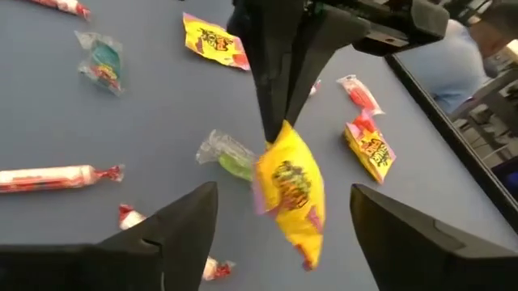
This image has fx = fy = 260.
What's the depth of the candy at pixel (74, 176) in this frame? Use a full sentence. The range from the camera to the candy at pixel (74, 176) is 157 mm.
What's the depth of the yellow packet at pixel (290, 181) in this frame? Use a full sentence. The range from the camera to the yellow packet at pixel (290, 181) is 117 mm.
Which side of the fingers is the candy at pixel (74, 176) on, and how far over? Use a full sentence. The off-center distance of the candy at pixel (74, 176) from the gripper centerline is 123 mm left.
